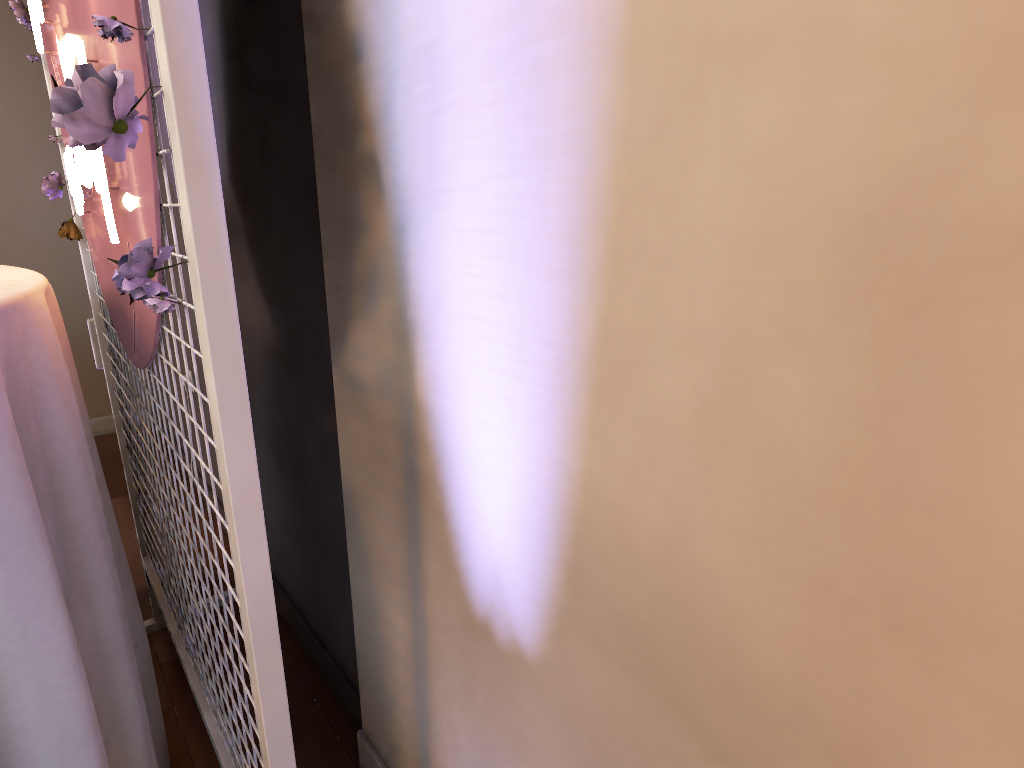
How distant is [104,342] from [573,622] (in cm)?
143.3

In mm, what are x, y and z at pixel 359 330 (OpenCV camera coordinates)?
(-245, -86, 942)

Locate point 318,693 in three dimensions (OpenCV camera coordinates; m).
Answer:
(-0.500, 0.800, 1.514)

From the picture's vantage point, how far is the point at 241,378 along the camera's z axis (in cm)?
56.5

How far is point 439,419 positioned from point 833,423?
511 millimetres

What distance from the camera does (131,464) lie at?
1.566 m

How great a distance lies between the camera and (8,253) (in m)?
2.807

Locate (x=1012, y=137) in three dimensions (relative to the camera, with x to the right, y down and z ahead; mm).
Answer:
(256, -126, 299)

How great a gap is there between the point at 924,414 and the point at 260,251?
4.481ft

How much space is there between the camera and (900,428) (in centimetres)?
36.3

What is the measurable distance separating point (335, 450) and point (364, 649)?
0.409 m

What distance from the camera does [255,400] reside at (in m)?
1.643

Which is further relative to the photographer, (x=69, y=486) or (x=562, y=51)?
(x=69, y=486)

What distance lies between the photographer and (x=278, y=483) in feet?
5.290

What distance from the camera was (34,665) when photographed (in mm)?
662

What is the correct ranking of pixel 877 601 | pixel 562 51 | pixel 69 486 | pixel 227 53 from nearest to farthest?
pixel 877 601 < pixel 562 51 < pixel 69 486 < pixel 227 53

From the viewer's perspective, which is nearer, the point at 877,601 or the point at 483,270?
the point at 877,601

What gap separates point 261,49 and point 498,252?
2.865ft

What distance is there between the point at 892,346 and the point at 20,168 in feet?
11.969

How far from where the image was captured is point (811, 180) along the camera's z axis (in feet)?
1.237

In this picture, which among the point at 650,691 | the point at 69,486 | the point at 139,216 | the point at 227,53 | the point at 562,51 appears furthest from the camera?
the point at 227,53

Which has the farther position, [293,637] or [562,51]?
[293,637]

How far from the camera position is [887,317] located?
357mm
